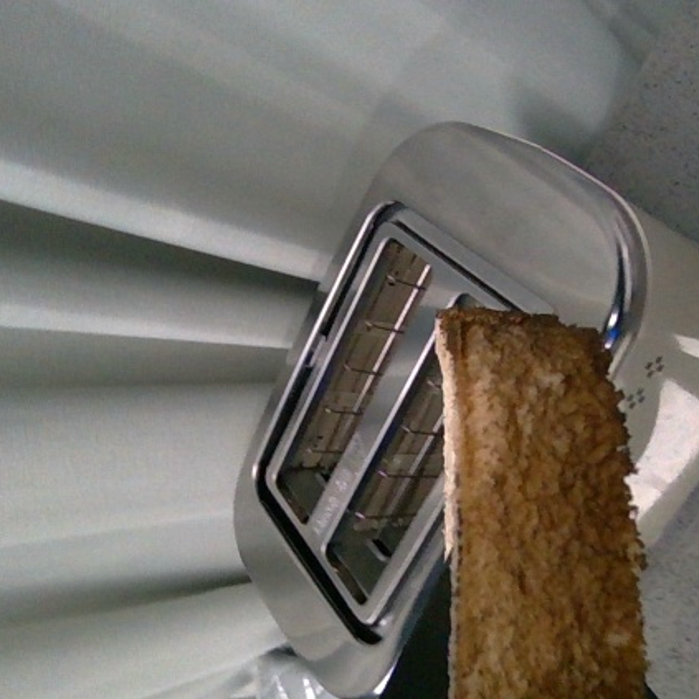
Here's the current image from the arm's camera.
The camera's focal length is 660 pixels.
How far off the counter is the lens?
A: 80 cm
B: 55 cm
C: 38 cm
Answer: C
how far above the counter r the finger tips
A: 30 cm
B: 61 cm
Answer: A
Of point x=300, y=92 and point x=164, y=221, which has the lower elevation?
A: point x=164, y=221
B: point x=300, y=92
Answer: B
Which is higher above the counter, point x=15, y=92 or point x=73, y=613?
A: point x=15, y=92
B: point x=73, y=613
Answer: A
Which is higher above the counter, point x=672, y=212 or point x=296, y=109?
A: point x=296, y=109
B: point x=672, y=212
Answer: A
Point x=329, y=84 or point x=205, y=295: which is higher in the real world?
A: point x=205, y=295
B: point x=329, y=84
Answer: A
